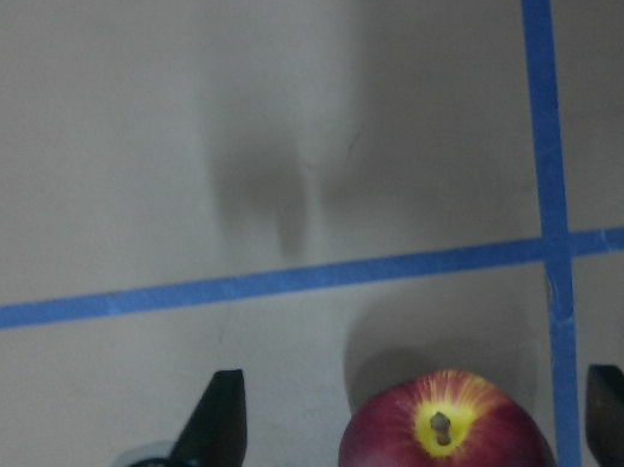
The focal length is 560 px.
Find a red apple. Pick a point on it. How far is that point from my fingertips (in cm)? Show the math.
Where the fingertips would meet: pixel (412, 380), depth ~ 16.0 cm
Red apple: pixel (447, 418), depth ~ 18.5 cm
Ahead = object depth - fingertip depth = 18.5 - 16.0 = 2.5 cm
Right of the fingertips ~ 1.3 cm
Down from the fingertips ~ 2.2 cm
Straight-line distance = sqrt(ahead**2 + right**2 + down**2) = sqrt(2.5**2 + 1.3**2 + 2.2**2) = 3.6 cm
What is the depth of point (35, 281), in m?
0.211
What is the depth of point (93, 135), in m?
0.200
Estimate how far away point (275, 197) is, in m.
0.206
